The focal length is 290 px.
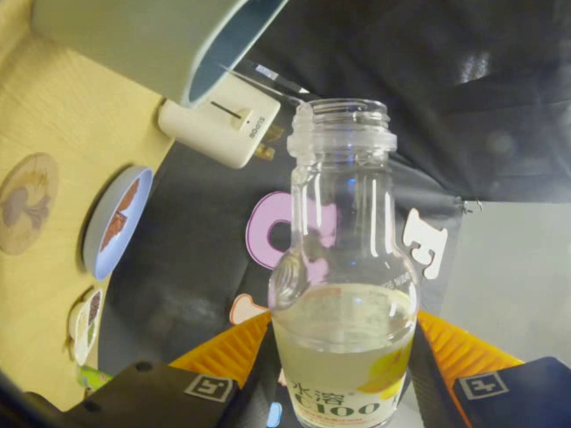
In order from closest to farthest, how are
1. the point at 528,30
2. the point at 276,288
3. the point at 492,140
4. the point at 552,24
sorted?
the point at 276,288, the point at 552,24, the point at 528,30, the point at 492,140

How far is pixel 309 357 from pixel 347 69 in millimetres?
983

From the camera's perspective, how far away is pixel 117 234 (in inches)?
15.93

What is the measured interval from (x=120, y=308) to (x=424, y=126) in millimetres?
1274

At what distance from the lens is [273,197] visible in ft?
3.11

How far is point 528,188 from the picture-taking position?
3.332ft

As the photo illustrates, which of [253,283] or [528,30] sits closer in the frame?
[528,30]

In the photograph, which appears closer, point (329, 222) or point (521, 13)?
point (329, 222)

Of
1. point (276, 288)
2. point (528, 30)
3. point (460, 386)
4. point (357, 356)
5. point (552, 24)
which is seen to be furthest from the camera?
point (528, 30)

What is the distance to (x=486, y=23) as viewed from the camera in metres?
0.40

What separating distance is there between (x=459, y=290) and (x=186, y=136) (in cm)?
181.3

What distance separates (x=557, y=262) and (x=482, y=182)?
735mm

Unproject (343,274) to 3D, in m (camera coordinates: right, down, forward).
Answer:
(0.020, 0.025, 0.098)

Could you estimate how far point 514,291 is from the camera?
1.21 m

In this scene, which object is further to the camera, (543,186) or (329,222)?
(543,186)

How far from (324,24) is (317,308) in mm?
878

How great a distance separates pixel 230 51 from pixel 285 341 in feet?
0.51

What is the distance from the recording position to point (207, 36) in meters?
0.06

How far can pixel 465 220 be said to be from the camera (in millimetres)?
1672

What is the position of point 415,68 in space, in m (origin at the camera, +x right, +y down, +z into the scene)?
(0.372, -0.511, 0.697)

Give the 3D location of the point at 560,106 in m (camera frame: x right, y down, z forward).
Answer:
(0.793, -0.364, 0.488)

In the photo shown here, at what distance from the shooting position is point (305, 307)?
101mm

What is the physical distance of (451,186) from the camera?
4.728 ft
